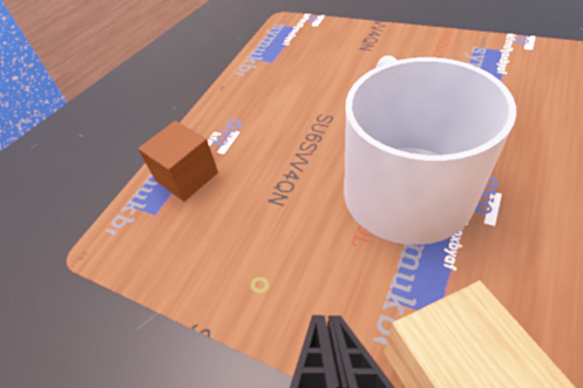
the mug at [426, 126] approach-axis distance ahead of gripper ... 19cm
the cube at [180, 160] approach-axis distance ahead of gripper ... 17cm
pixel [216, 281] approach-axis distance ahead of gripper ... 13cm
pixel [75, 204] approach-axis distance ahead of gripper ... 20cm
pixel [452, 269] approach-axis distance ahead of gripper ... 12cm
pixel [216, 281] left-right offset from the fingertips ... left by 5cm
